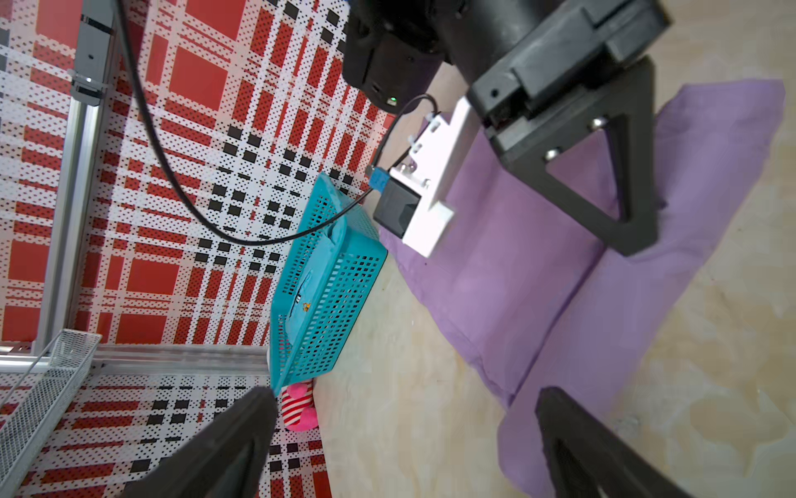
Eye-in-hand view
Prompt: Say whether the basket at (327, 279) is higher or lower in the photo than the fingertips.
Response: higher

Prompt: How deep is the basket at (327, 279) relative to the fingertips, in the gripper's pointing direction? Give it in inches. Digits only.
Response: 11.4

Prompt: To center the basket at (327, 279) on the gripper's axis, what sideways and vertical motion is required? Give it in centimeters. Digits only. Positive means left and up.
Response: (11.0, -14.1)

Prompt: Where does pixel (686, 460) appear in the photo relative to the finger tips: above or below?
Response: below

